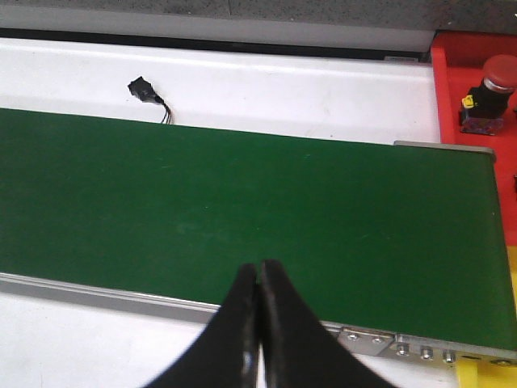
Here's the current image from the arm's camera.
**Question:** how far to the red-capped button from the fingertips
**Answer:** 339mm

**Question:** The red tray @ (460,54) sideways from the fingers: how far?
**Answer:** Right by 223mm

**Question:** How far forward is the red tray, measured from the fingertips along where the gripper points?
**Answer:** 359mm

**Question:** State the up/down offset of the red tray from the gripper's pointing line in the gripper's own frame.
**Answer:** Up by 52mm

